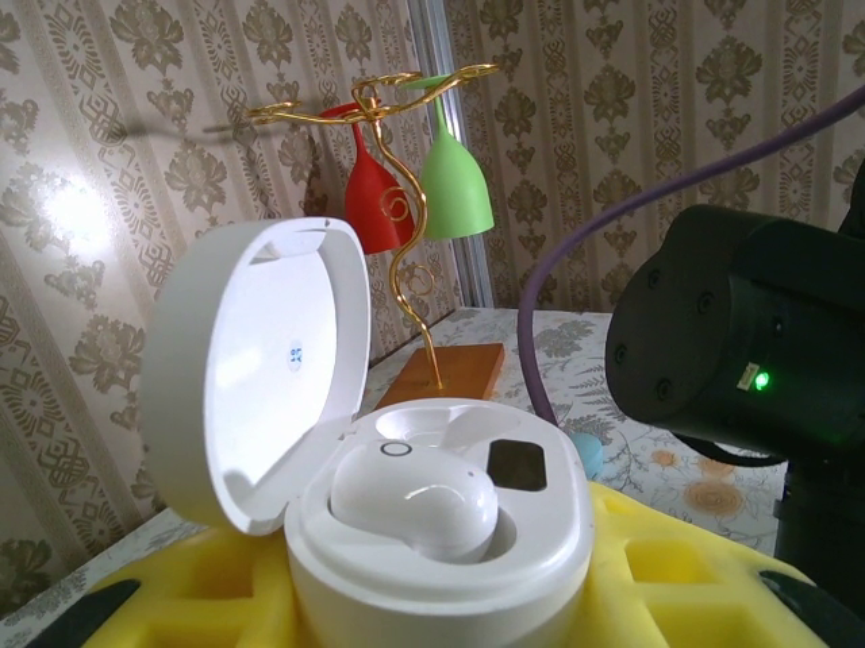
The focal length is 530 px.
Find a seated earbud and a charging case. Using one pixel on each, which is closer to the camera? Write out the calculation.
Seated earbud: at (422, 496), depth ≈ 6.9 cm
Charging case: at (257, 350), depth ≈ 10.3 cm
Depths: 6.9 < 10.3
Closer to the camera: seated earbud
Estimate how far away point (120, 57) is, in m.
0.480
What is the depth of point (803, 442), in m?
0.148
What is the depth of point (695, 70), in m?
0.631
